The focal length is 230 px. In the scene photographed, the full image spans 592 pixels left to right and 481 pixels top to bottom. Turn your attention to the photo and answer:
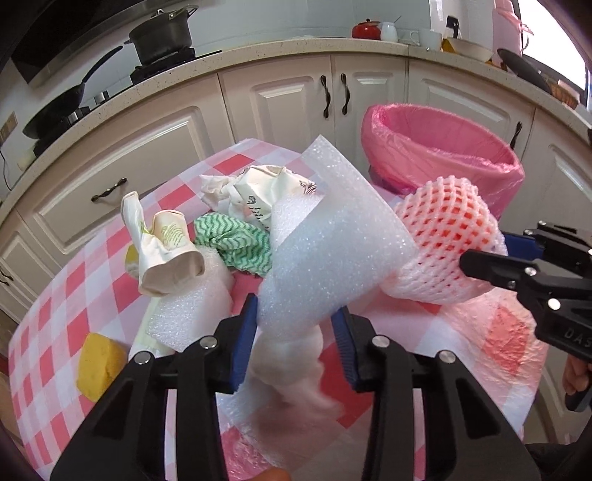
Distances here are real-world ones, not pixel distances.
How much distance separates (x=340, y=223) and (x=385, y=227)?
0.019 metres

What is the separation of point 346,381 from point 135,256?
7.92 inches

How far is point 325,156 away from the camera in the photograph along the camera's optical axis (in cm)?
9.8

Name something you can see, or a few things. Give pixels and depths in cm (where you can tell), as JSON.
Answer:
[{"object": "folded white foam sheet", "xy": [333, 252], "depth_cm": 9.8}, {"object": "red-and-white checked table", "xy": [74, 296]}, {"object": "crumpled paper cup", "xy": [166, 255], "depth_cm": 11.5}, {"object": "green patterned cloth", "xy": [236, 241], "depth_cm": 19.6}, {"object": "white tissue wad", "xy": [292, 355], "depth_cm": 12.9}, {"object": "yellow sponge", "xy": [98, 364]}]

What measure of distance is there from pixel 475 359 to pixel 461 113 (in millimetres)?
659

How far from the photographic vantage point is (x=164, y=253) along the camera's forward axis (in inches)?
4.53

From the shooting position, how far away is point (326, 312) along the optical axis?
0.358 feet

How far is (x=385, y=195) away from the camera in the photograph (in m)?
0.266

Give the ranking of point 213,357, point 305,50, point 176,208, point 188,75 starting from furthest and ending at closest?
1. point 305,50
2. point 188,75
3. point 176,208
4. point 213,357

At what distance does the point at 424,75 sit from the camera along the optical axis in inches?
19.07

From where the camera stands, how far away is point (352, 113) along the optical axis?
0.602 metres

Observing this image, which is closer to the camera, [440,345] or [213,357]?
[213,357]

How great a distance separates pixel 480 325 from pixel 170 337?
0.248m

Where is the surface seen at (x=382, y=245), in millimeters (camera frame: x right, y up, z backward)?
(37, -1, -91)

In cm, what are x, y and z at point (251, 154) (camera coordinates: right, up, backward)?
(-7.9, 16.1, -38.3)

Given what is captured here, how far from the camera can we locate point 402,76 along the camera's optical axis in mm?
542

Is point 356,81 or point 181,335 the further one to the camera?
point 356,81

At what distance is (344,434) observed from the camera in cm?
11.3
